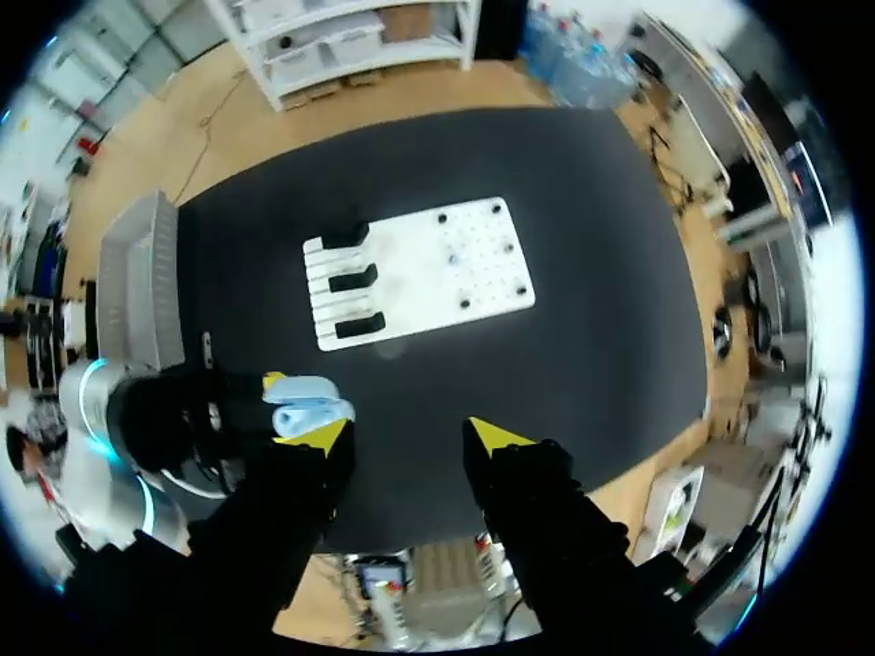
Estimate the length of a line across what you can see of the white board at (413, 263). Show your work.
Real size ~ 16.0 cm
Edges: (403, 214), (428, 329)
Size in the image = sqrt((428 - 403)**2 + (329 - 214)**2) = 118 px
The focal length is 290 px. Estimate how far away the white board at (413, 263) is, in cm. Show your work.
Distance from the camera = focal length * real size / size in the image = 290 * 16.0 / 118 = 39.3 cm
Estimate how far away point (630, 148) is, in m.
0.400
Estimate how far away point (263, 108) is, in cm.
124.2
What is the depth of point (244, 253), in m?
0.383
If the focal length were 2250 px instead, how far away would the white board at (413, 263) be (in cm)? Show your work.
Distance from the camera = focal length * real size / size in the image = 2250 * 16.0 / 118 = 305.1 cm
